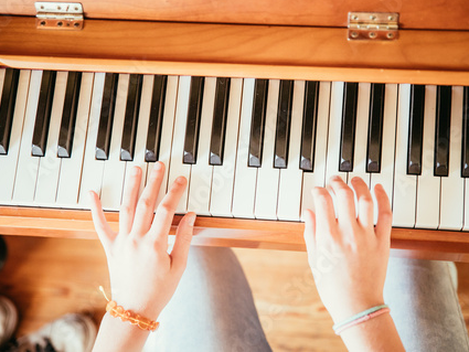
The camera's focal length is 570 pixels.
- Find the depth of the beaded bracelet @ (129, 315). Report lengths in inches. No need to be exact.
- 22 inches
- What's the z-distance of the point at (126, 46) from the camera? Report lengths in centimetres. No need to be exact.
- 57 centimetres
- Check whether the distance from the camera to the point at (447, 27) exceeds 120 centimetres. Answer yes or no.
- no
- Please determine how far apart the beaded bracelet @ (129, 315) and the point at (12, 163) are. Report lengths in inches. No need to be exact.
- 8 inches
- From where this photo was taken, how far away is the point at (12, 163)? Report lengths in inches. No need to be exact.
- 23 inches
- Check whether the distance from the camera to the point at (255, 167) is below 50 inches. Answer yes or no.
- yes
